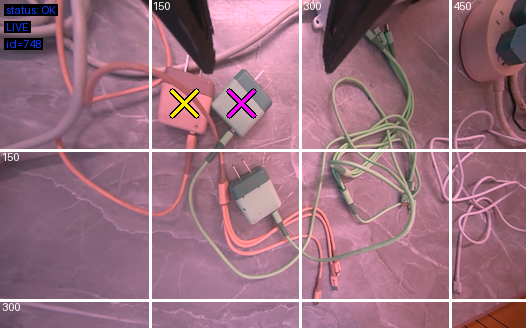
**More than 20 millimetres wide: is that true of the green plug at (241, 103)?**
yep

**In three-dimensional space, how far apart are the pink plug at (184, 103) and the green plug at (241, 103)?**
approx. 50 millimetres

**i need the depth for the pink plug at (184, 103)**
approx. 161 millimetres

